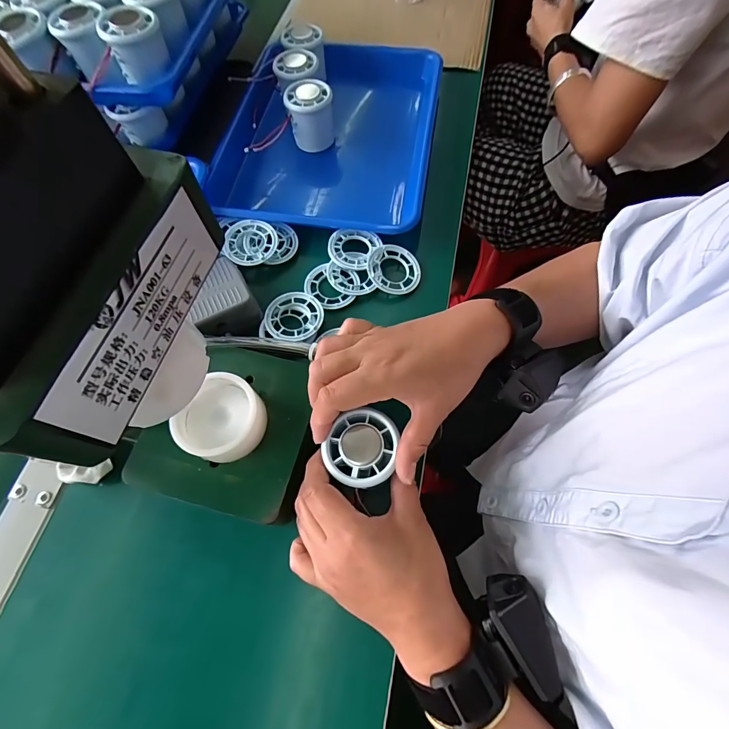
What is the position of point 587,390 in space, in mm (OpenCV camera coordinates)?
(165, 19, 270)

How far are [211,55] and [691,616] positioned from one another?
0.708 m

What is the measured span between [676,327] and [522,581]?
18.4cm

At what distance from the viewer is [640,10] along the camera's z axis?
408 millimetres

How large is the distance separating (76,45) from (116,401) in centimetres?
46.1

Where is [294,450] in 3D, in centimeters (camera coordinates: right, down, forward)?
(-5.3, 6.5, 27.8)

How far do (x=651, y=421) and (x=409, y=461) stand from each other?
5.58 inches

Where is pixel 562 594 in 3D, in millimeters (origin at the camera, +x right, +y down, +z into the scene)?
(118, 136, 218)

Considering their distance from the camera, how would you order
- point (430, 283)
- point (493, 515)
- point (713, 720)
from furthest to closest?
point (430, 283) → point (493, 515) → point (713, 720)

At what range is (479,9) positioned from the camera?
0.740 m

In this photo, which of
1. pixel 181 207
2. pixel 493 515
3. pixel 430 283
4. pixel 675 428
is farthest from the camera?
pixel 430 283

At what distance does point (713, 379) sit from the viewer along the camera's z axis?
0.186 metres

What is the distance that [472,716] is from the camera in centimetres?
20.9

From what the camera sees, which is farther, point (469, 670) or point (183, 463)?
point (183, 463)

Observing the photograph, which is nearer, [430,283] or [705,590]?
[705,590]

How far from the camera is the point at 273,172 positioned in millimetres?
520

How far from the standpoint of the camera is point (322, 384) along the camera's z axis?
0.251 meters

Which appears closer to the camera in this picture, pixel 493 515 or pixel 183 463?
pixel 183 463

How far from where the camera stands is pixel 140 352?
0.112 metres

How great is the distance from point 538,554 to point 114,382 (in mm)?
276

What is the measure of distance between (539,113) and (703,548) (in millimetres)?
1031

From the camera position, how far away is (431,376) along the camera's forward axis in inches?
9.39

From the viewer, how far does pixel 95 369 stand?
0.098m
